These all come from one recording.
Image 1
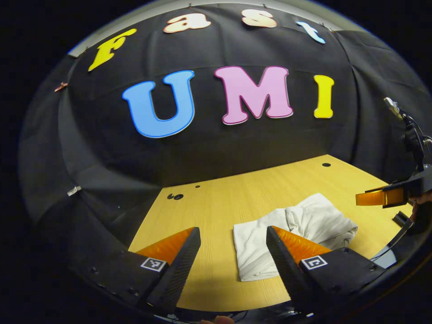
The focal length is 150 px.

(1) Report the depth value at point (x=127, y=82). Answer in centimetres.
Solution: 46.7
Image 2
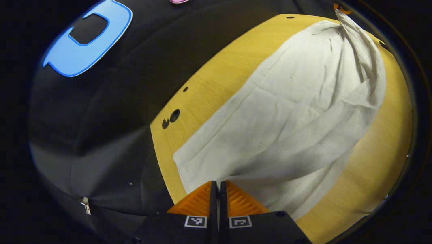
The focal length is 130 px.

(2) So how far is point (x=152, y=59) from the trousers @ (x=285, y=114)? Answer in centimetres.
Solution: 40.8
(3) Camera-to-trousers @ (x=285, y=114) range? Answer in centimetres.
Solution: 20.4
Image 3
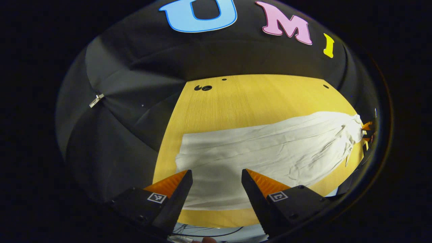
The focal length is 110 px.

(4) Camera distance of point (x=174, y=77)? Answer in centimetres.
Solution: 52.9
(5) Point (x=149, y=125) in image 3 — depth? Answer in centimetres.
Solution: 54.7
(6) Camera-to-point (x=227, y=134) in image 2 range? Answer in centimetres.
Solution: 25.9
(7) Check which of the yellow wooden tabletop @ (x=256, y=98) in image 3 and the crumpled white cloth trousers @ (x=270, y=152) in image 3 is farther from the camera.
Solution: yellow wooden tabletop
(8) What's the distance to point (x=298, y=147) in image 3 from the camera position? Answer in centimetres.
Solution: 21.4
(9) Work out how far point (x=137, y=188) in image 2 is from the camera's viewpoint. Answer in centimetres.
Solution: 40.9
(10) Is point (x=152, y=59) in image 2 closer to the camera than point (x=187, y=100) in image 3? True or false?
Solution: True
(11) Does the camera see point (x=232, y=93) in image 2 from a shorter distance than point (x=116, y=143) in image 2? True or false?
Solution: True
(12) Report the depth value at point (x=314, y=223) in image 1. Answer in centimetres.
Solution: 29.5
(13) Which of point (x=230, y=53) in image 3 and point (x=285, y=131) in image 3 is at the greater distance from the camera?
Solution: point (x=230, y=53) in image 3
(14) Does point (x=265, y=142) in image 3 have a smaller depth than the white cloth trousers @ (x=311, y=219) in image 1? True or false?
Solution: True
